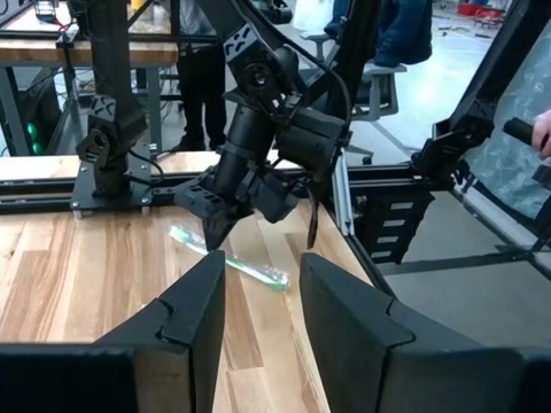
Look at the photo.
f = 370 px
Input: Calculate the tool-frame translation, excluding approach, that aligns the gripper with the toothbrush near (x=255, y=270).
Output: right 27 millimetres, down 204 millimetres
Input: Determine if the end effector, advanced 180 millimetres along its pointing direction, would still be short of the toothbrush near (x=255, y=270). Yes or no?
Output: yes
